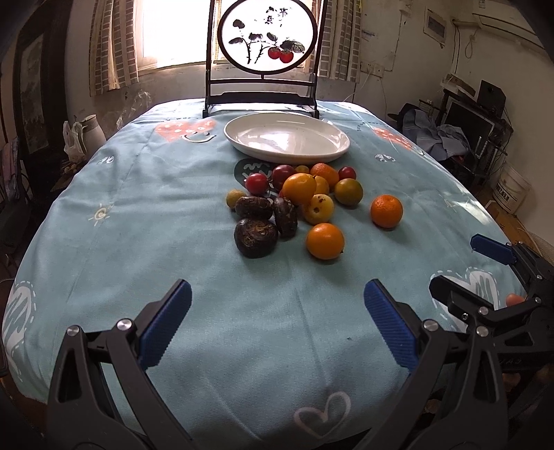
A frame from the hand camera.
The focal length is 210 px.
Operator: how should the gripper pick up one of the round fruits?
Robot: Gently, so it doesn't bruise
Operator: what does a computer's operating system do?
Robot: It manages the hardware and lets programs run and share resources.
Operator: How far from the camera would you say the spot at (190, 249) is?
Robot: Seen from the camera, the spot at (190, 249) lies at a depth of 21 centimeters.
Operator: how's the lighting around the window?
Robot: Very bright, washed out
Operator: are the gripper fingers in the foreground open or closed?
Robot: Open
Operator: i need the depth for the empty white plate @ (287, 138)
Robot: By my estimate, the empty white plate @ (287, 138) is 44 centimeters from the camera.
